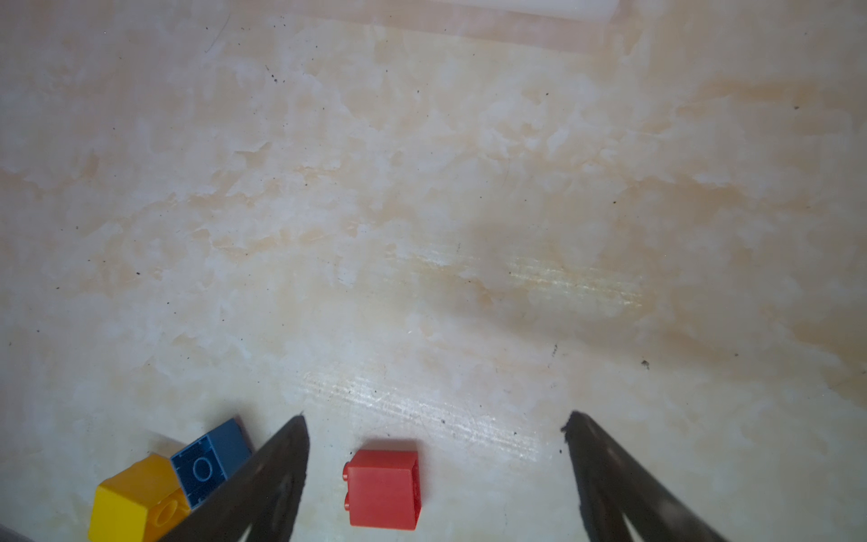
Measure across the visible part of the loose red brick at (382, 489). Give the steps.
True size: about 4.1 cm
Edges: (347, 488), (420, 491)
Apparent size = sqrt((420 - 347)^2 + (491 - 488)^2) = 73 px
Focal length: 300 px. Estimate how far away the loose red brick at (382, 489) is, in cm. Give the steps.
Distance = focal length * true size / apparent size = 300 * 4.1 / 73 = 16.8 cm
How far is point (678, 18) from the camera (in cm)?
15.9
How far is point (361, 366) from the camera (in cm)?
18.8
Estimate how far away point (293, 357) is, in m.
0.20
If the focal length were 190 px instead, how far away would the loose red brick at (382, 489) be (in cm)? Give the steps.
Distance = focal length * true size / apparent size = 190 * 4.1 / 73 = 10.7 cm
